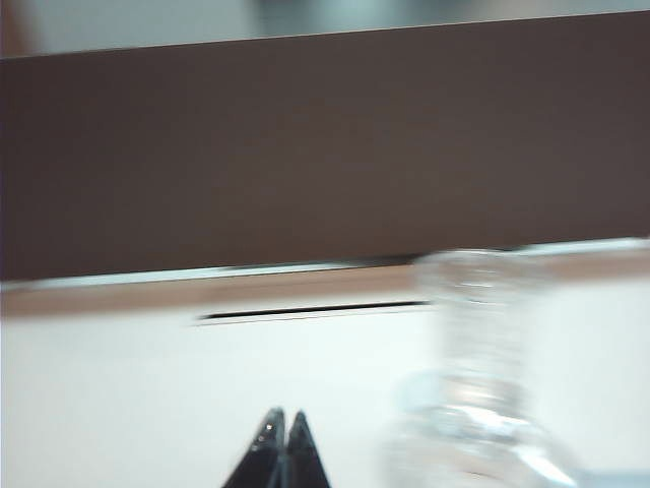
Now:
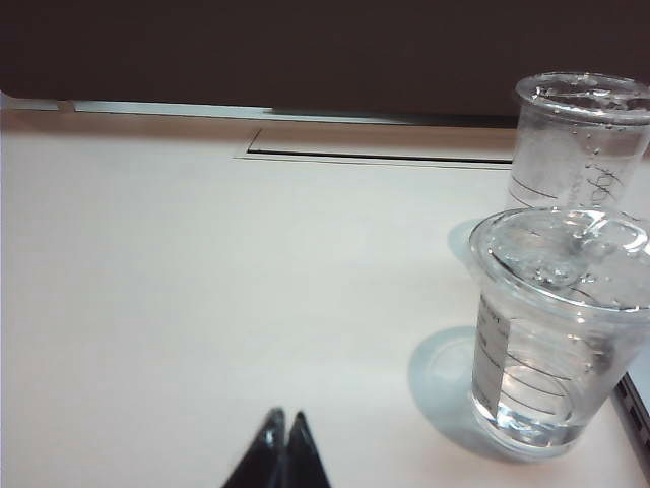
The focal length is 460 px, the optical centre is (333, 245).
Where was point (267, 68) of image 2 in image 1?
[215, 235]
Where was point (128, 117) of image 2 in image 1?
[84, 291]
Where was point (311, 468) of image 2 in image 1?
on the gripper
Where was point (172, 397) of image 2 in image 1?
out of view
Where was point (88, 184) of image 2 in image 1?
[38, 377]
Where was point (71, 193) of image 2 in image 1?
[20, 390]
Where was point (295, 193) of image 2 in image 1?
[242, 362]
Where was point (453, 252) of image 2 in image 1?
[393, 414]
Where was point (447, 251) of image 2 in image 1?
[388, 413]
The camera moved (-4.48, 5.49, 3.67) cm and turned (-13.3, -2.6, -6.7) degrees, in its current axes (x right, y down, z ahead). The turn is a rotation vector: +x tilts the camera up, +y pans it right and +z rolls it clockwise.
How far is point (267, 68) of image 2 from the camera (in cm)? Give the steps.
Match in image 1: (215, 235)
Lens distortion: small
With the camera's turn undone = (215, 235) rotated by (13.3, 2.6, 6.7) degrees = (242, 113)
Shift in y = 113 - 68 = 45 px
Pixels from centre = 113 - 245 = -132 px
Depth = (focal length · move down - pixels from centre · move ahead) / shift = (460 · 5.49 - (-132) · 3.67) / 45 = (2525.4 - (-484.44)) / 45 = 3009.84 / 45 = 66.9 cm
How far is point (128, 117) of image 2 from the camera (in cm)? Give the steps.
Match in image 1: (84, 291)
Lens distortion: small
With the camera's turn undone = (84, 291) rotated by (13.3, 2.6, 6.7) degrees = (110, 156)
Shift in y = 156 - 117 = 39 px
Pixels from centre = 156 - 245 = -89 px
Depth = (focal length · move down - pixels from centre · move ahead) / shift = (460 · 5.49 - (-89) · 3.67) / 39 = (2525.4 - (-326.63)) / 39 = 2852.03 / 39 = 73.1 cm
